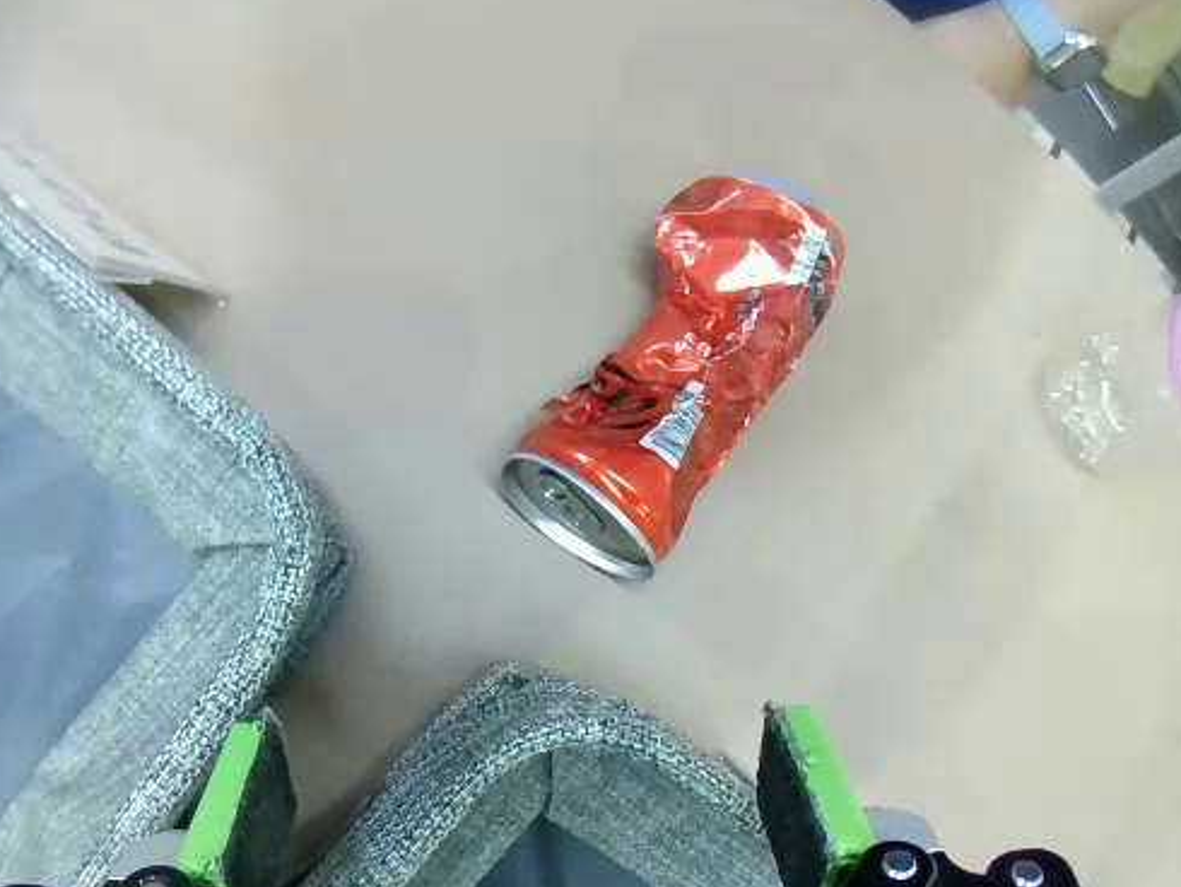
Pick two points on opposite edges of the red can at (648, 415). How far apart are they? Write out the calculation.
True size ≈ 12.5 cm
Endpoints: (566, 548), (785, 197)
Size in pixels = √((785 - 566)² + (548 - 197)²) = 414 px
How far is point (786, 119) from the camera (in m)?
0.297
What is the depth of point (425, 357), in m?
0.265
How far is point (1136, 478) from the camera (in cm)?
30.4
